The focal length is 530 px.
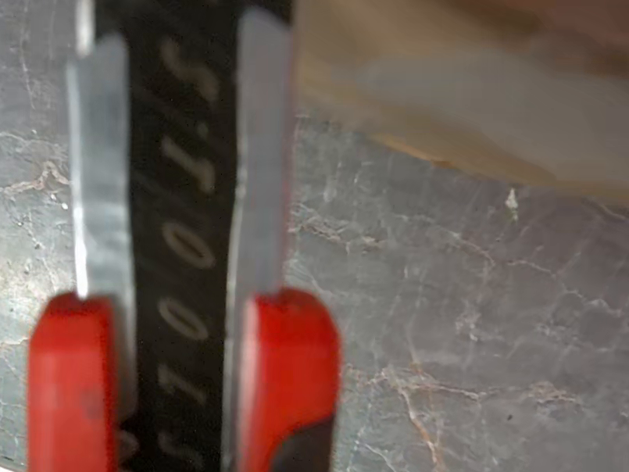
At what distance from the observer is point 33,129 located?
0.187 m

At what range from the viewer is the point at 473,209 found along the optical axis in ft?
0.777

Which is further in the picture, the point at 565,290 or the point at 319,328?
the point at 565,290

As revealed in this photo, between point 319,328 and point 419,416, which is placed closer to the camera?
point 319,328

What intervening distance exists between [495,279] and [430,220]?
38 mm

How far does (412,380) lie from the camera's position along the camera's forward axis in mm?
247

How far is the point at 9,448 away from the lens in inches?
8.15

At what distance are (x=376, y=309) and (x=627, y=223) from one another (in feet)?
0.331

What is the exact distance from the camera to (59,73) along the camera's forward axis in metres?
0.186

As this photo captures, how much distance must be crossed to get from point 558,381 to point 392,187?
4.51 inches

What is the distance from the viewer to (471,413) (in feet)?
0.843

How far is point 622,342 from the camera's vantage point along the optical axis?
0.871 feet

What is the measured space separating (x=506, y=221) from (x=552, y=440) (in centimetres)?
10.2

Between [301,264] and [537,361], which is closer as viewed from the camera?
[301,264]

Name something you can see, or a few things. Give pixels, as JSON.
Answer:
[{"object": "utility knife", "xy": [181, 345]}]

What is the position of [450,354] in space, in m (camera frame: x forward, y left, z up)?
(0.248, -0.055, -0.050)

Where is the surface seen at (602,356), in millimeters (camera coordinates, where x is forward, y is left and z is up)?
(265, -118, -52)

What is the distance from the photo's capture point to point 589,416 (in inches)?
10.66
